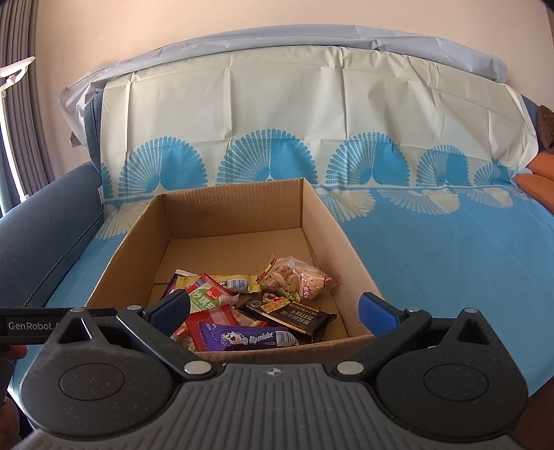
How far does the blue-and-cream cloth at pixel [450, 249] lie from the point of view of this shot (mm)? 453
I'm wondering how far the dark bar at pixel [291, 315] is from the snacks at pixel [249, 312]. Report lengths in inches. 2.0
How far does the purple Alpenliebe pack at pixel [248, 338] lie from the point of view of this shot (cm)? 23.0
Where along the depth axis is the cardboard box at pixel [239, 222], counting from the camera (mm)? 493
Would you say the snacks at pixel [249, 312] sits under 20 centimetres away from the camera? No.
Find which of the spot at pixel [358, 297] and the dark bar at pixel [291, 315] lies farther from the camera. dark bar at pixel [291, 315]
